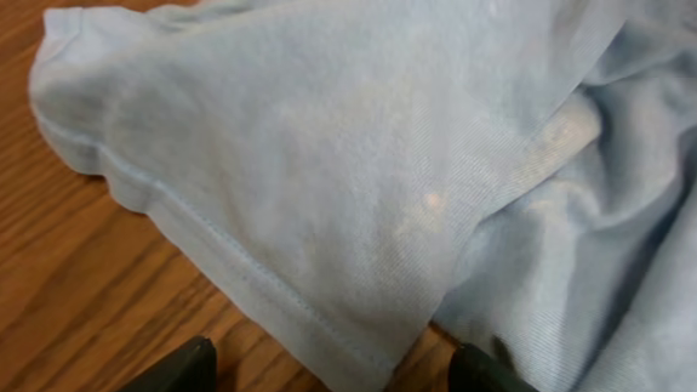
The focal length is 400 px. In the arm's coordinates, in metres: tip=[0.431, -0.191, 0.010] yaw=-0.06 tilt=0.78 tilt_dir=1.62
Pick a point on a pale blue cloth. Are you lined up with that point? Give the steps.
Pale blue cloth: pixel (389, 155)
Spot straight below the gripper: (337, 358)
Gap right in the image: about 0.015 m
Gap up in the image: about 0.050 m
Image right, in the arm's axes = (cos(yaw), sin(yaw)) = (cos(-0.06), sin(-0.06)) = (0.998, -0.060)
Image up, in the arm's axes = (-sin(yaw), cos(yaw)) = (0.060, 0.998)
Move = gap right * image right + gap up * image up = 0.015 * (0.998, -0.060) + 0.050 * (0.060, 0.998) = (0.018, 0.049) m
New position = tip + move = (0.431, -0.191) + (0.018, 0.049) = (0.449, -0.142) m
Distance to move = sqrt(0.018^2 + 0.049^2) = 0.052 m
Lined up (within 0.02 m)? 0.052 >= 0.02, so no
